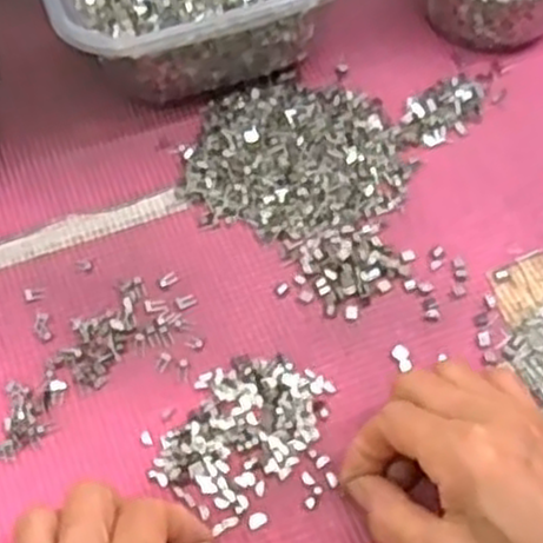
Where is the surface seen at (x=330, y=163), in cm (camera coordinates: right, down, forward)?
(3.1, -5.7, 47.3)

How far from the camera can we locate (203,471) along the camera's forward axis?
0.389 metres

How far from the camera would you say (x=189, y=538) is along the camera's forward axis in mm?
361

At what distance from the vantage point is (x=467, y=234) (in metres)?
0.455

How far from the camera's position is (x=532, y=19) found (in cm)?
49.1

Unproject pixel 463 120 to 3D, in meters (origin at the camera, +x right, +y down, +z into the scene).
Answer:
(0.105, -0.082, 0.493)

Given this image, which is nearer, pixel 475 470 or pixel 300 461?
pixel 475 470

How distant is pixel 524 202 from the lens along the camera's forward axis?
18.34 inches

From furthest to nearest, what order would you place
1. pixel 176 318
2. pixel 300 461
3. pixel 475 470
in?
pixel 176 318, pixel 300 461, pixel 475 470

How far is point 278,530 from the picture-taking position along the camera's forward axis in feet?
1.243

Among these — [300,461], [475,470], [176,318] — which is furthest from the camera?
[176,318]

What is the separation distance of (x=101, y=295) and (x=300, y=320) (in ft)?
0.325

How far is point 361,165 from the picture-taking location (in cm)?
47.5

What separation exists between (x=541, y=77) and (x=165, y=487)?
0.308m

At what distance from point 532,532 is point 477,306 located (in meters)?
0.145

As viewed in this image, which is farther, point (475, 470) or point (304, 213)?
point (304, 213)

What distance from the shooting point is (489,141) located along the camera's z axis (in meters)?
0.487

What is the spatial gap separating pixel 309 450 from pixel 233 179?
15.2 centimetres

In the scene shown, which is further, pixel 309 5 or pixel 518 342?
pixel 309 5

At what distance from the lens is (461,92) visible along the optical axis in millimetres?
502

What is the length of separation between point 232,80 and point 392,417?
0.753 feet

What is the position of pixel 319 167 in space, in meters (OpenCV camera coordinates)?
(0.025, -0.054, 0.471)

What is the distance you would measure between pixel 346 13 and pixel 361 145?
0.102m
